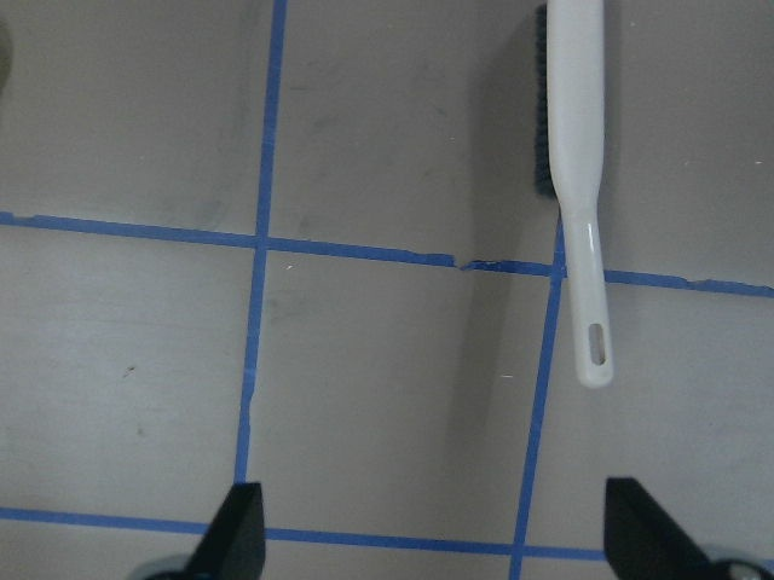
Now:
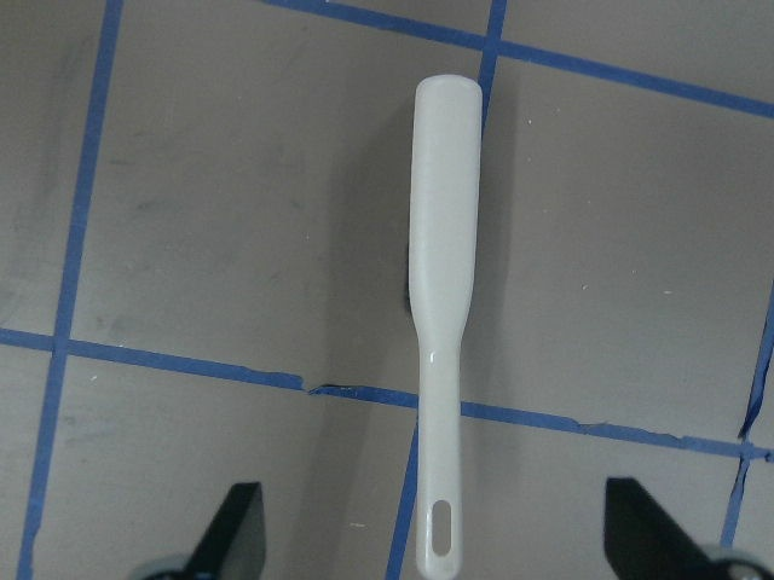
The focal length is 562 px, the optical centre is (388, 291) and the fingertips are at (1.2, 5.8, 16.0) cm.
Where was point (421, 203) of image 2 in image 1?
[557, 85]
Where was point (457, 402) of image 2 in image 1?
[599, 249]
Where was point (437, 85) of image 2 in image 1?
out of view
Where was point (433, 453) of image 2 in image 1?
[583, 290]
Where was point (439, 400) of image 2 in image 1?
[584, 248]
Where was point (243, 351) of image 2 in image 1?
[406, 237]
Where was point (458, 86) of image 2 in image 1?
out of view
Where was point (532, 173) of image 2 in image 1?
[637, 68]
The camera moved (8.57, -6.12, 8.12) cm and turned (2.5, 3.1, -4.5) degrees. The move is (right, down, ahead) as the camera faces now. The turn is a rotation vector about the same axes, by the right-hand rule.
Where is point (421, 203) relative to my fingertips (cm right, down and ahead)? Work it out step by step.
Match in image 1: (557, 85)
Lens distortion: small
With the camera's turn undone = (557, 85) rotated by (-2.5, -3.1, 4.5) degrees = (536, 127)
Parallax in x = 536 - 421 = 115 px
Pixels from centre = 536 - 388 = 148 px
Depth = (focal length * move right - pixels from centre * move ahead) / parallax = (562 * 8.57 - 148 * 8.12) / 115 = (4816.34 - 1201.76) / 115 = 3614.58 / 115 = 31.4 cm
Right of the camera = (x - centre x) * depth / focal length = (421 - 388) * 31.4 / 562 = 1.8 cm
Down from the camera = (y - centre y) * depth / focal length = (203 - 291) * 31.4 / 562 = -4.9 cm
From the fingertips = (right, down, depth) - fingertips = (1.8, -4.9, 31.4) - (1.2, 5.8, 16.0) = (0.6, -10.7, 15.4) cm
Is that point where the fingertips would close? no
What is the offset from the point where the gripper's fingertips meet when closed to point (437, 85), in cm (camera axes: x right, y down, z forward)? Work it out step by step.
Match in image 1: out of view, so can't triangulate
Depth ≈ 31.4 cm
Right of the camera = (x - centre x) * depth / focal length = (437 - 388) * 31.4 / 562 = 2.7 cm
Down from the camera = (y - centre y) * depth / focal length = (85 - 291) * 31.4 / 562 = -11.5 cm
From the fingertips = (right, down, depth) - fingertips = (2.7, -11.5, 31.4) - (1.2, 5.8, 16.0) = (1.5, -17.3, 15.4) cm
Is that point where the fingertips would close? no
